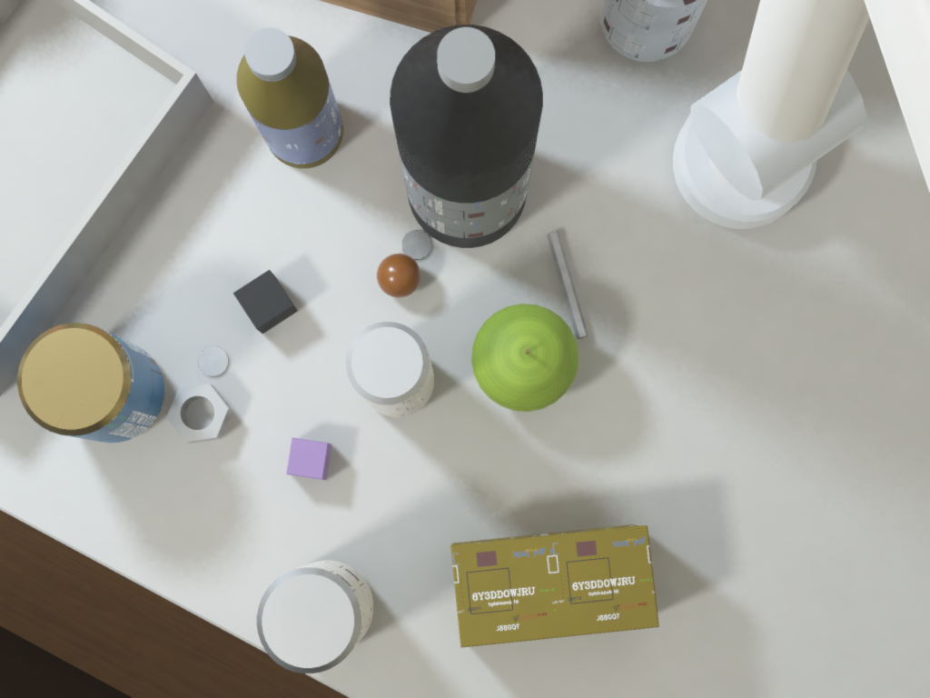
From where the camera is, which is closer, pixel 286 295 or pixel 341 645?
pixel 341 645

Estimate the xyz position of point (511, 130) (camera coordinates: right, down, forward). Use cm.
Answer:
(2.6, -12.2, 78.4)

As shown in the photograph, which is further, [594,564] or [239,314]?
[239,314]

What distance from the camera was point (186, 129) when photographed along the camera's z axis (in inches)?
40.48

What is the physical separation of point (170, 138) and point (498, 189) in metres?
0.282

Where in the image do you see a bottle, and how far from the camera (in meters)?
(466,132), 0.771 meters

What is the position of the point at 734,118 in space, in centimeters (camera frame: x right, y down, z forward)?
(16.7, -14.3, 87.4)

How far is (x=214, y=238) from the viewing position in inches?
40.64

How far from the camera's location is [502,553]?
3.069 ft

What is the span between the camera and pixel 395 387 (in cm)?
88.5

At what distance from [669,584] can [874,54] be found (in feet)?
1.377

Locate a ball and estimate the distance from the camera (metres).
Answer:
[399, 275], 0.996 metres

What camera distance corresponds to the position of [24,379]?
0.911 m

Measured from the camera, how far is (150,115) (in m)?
1.039

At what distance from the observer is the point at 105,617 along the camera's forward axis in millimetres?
1678

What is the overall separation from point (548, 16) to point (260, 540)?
0.440 metres

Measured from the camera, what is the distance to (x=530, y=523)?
3.309ft

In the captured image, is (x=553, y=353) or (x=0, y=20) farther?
(x=0, y=20)

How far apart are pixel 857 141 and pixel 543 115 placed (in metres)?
0.233
